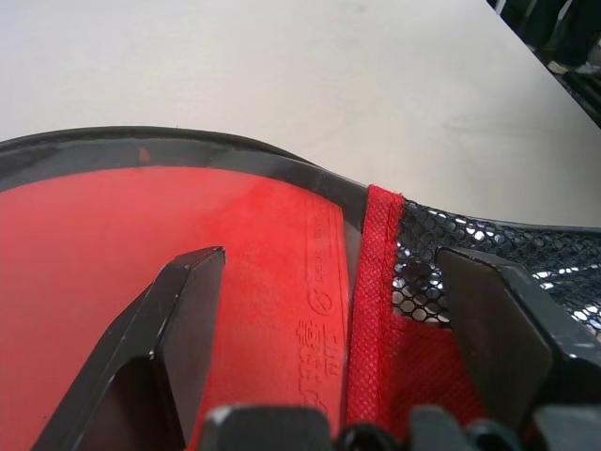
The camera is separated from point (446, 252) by 101 mm.
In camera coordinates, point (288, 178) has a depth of 135 mm.
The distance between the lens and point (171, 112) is 197 mm.
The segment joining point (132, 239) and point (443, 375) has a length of 99 mm.
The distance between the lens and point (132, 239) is 119 mm.
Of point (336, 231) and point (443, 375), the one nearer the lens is point (443, 375).
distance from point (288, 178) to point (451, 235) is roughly 59 mm
